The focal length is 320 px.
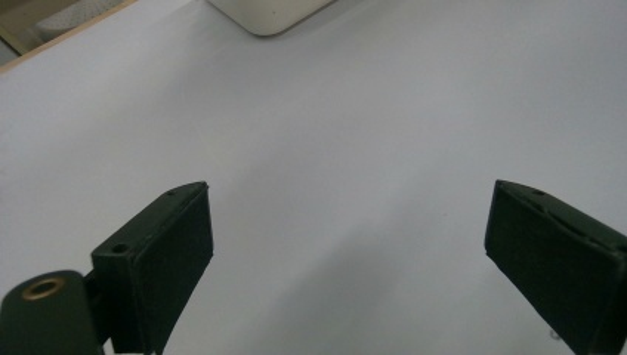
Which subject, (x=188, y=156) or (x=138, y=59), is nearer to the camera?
(x=188, y=156)

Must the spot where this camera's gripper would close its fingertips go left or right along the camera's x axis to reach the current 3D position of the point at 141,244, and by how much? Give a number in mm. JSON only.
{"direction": "left", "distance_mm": 44}

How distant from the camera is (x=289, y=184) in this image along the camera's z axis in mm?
176

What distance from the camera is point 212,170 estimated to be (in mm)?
191

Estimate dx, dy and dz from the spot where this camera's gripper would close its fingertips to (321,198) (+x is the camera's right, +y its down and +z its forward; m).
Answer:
(-0.006, 0.004, 0.054)

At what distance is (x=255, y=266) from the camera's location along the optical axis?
0.506 feet

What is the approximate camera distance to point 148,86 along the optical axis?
9.74 inches

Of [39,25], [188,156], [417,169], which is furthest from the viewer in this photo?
[39,25]

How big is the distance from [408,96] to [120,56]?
0.248m

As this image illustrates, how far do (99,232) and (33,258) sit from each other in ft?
0.129

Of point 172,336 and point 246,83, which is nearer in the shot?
point 172,336

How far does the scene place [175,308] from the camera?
7.6cm

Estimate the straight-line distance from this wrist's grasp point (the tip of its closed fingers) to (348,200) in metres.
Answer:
0.052

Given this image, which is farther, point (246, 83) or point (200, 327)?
point (246, 83)

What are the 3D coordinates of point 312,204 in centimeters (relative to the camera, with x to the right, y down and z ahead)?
(-0.1, 1.4, 16.7)

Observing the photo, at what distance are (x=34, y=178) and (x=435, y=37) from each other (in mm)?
288

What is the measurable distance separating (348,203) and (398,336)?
6.4 cm

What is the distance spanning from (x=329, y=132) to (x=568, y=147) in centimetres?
12.3

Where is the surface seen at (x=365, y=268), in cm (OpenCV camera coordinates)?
(2.3, 4.1, 14.5)

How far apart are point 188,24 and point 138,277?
286 mm

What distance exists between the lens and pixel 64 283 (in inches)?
2.42

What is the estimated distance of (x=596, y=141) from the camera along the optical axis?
0.517 ft

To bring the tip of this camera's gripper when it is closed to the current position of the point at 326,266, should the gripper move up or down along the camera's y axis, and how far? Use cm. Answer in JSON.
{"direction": "down", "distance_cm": 3.4}

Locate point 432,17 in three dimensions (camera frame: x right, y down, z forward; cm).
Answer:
(8.6, -11.7, 23.2)

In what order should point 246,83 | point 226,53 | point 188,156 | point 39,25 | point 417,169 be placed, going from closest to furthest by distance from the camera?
1. point 417,169
2. point 188,156
3. point 246,83
4. point 226,53
5. point 39,25

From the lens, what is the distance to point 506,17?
0.717 ft

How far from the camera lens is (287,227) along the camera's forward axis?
0.534ft
